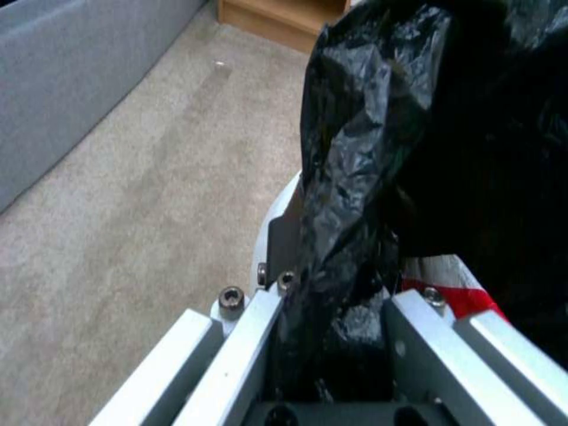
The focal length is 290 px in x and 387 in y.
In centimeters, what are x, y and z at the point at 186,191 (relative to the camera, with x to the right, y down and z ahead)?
(-18.2, -2.9, 54.1)

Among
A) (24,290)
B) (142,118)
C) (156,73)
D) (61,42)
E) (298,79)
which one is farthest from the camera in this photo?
(298,79)

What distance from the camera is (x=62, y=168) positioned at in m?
0.512

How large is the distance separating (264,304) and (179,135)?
589 millimetres

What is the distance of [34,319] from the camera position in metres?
0.374

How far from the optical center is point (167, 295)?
42.8 cm

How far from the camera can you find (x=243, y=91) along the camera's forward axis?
0.751m

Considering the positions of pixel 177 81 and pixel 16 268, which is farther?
pixel 177 81

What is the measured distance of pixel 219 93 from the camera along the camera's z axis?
0.724 meters

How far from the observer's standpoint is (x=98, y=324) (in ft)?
1.271

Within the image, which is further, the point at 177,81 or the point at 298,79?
the point at 298,79

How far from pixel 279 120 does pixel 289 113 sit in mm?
40

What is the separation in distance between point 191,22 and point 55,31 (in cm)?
50.5

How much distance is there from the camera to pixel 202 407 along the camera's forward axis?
0.204 feet

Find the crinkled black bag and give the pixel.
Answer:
(378, 148)

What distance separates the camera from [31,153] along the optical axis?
458mm

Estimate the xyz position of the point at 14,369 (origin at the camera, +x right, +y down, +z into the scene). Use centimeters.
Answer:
(-32.0, 14.0, 34.2)

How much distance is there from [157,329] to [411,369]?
1.286 feet
